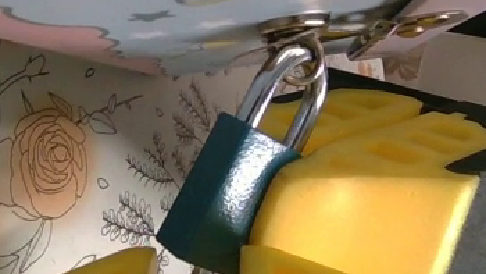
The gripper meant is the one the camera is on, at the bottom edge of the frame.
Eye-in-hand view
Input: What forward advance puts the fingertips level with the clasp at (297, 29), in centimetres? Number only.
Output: 2.7
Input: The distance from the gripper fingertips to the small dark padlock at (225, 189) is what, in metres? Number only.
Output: 0.016
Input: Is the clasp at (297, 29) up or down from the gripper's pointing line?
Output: up
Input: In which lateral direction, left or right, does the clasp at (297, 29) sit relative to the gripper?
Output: right
